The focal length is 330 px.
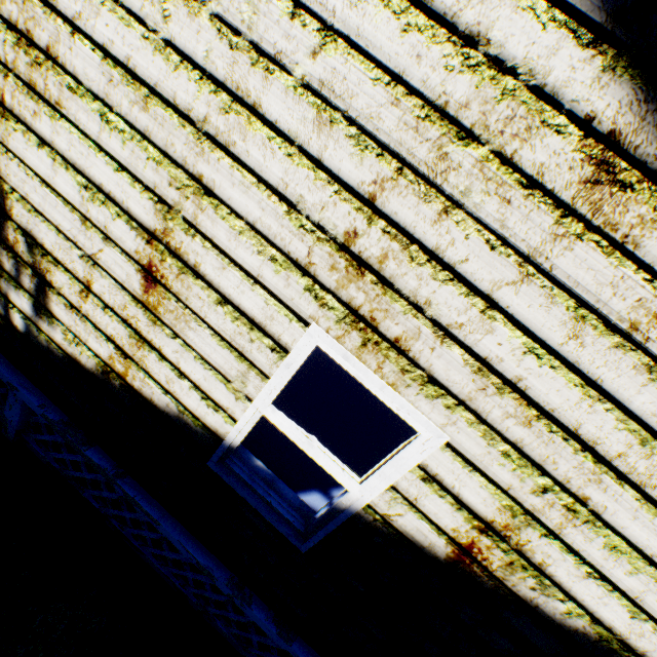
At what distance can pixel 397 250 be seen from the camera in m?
1.69

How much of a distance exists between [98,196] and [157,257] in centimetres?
59

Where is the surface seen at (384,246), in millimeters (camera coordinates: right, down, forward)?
(291, -424, 1708)

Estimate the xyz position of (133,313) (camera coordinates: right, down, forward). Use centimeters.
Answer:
(-145, -11, 245)

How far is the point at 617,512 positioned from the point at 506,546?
62 cm

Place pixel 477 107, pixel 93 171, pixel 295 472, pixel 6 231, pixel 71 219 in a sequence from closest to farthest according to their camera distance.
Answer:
pixel 477 107, pixel 93 171, pixel 71 219, pixel 6 231, pixel 295 472

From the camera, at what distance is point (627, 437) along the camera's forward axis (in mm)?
1588

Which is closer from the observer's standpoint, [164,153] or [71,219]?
[164,153]

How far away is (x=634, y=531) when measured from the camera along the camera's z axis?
5.59ft

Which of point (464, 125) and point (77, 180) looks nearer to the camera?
point (464, 125)

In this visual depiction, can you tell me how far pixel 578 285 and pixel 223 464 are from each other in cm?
264

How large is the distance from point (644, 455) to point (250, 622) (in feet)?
12.0

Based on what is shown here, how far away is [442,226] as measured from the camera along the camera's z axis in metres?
1.59

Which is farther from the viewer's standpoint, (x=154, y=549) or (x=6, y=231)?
(x=154, y=549)

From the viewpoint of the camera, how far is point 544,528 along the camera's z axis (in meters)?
1.86

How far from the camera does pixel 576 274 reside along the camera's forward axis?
4.81 ft

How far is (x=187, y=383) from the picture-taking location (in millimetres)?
2477

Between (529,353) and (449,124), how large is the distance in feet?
3.74

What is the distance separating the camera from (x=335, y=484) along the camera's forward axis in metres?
4.55

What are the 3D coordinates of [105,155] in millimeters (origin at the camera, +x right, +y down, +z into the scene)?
(-1444, -1119, 2125)

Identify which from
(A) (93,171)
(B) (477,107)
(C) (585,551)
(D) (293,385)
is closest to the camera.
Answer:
(B) (477,107)

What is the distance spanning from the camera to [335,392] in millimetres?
6145

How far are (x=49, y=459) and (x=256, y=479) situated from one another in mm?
2660
